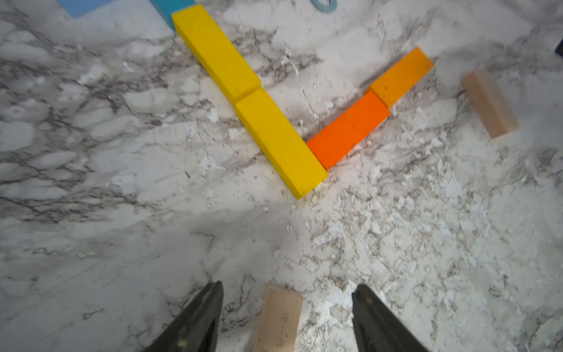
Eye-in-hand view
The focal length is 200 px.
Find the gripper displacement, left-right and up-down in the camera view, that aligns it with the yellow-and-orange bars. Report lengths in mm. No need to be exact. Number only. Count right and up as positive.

-3, 40

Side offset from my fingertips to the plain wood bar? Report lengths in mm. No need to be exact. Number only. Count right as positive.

-4

